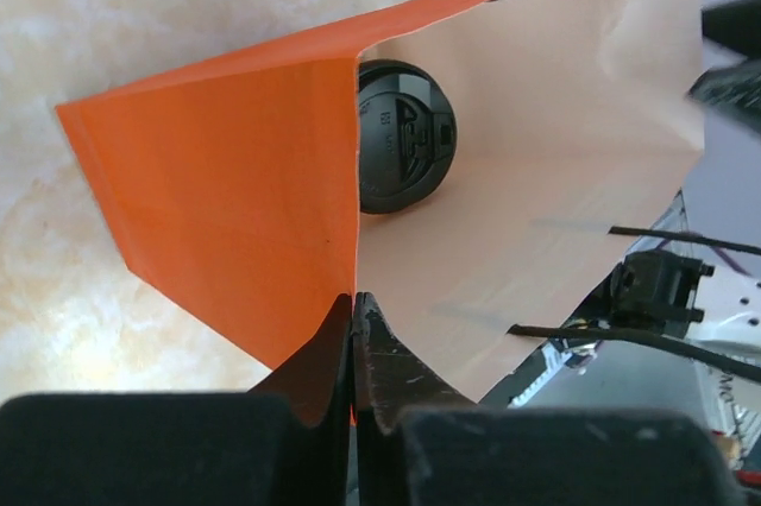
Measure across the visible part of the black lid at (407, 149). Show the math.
Physical span ≈ 8.2 cm
Opposite edges: (406, 63), (408, 205)
Span in the image = √((408 − 406)² + (205 − 63)²) = 142 px
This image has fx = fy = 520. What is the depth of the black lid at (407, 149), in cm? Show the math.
Depth = focal length × physical span / span in the image = 520 × 8.2 / 142 = 30.0 cm
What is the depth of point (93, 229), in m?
0.340
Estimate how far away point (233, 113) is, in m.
0.149
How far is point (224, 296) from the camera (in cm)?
20.8
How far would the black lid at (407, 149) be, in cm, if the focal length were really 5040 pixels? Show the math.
Depth = focal length × physical span / span in the image = 5040 × 8.2 / 142 = 291.0 cm
